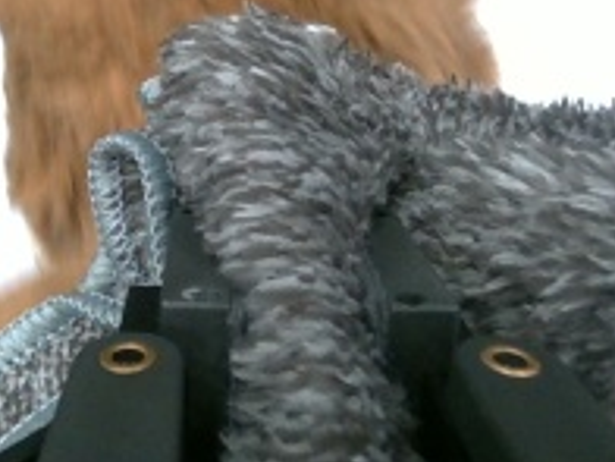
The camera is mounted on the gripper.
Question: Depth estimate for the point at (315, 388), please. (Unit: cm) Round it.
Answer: 7

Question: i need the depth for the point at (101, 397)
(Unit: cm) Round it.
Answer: 6

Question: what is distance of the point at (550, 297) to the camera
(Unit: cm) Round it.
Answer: 9

